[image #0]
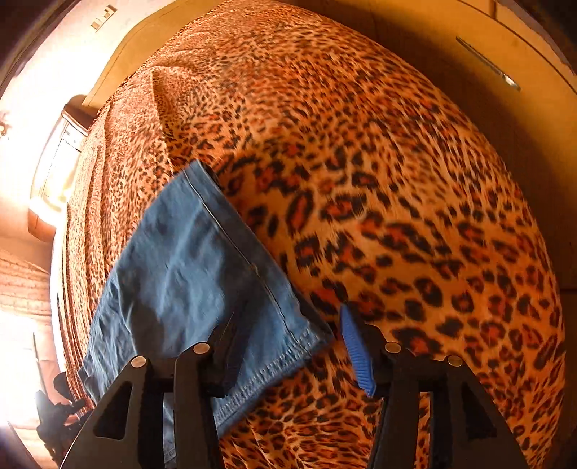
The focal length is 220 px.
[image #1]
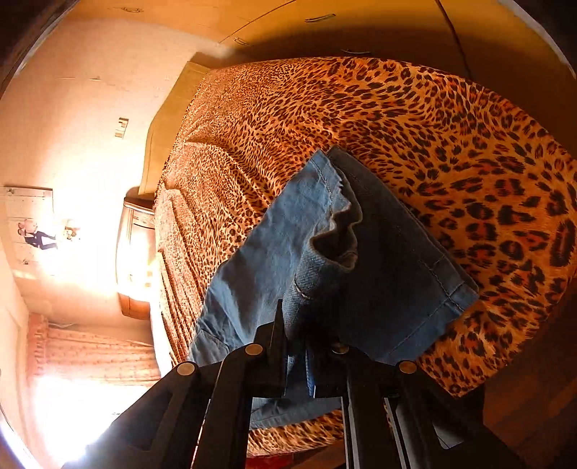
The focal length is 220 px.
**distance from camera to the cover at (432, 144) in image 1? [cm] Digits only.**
17.7

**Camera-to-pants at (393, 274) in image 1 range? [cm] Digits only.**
18.9

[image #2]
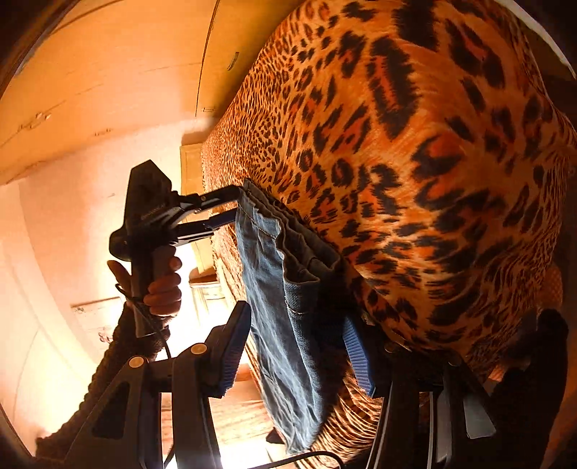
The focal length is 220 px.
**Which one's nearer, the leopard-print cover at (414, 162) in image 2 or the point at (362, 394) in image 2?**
leopard-print cover at (414, 162) in image 2

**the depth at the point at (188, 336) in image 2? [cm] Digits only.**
230.6

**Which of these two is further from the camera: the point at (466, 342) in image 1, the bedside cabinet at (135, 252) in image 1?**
bedside cabinet at (135, 252) in image 1

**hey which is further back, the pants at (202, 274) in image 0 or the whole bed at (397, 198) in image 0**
pants

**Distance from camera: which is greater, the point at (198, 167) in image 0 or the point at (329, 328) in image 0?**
point at (198, 167) in image 0

